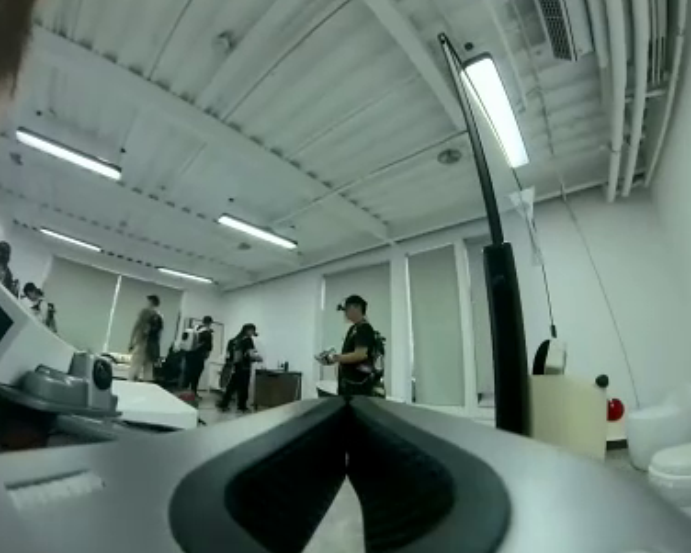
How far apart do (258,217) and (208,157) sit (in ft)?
4.034

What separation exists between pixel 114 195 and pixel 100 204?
1.730 feet

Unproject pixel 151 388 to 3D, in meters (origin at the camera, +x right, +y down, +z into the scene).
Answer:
(-1.783, 1.040, 2.182)

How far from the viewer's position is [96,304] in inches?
174.73

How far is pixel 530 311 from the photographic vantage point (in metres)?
2.627

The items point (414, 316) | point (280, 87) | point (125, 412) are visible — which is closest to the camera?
point (125, 412)

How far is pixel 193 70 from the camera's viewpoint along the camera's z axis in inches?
60.97

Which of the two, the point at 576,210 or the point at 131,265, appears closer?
the point at 576,210

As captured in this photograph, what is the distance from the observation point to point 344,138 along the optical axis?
2255mm

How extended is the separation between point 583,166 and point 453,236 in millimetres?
1749

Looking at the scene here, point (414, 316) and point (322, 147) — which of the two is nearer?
point (322, 147)

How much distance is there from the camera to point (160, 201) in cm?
314.8

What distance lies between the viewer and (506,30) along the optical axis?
3.927ft

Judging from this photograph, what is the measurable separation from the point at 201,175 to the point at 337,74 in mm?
1866

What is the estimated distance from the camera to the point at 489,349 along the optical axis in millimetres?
2835

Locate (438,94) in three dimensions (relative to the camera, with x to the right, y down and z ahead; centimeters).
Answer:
(61.4, -121.2, 158.4)

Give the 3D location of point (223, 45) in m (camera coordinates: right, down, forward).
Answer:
(-0.790, -1.462, 1.366)

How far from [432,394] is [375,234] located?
2143 mm

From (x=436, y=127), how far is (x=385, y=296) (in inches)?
96.62

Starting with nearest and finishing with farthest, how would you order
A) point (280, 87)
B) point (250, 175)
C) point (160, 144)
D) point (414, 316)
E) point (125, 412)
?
1. point (125, 412)
2. point (280, 87)
3. point (160, 144)
4. point (250, 175)
5. point (414, 316)

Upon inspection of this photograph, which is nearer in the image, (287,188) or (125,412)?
(125,412)

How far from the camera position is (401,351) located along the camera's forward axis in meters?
3.485

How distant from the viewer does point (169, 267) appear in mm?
4897
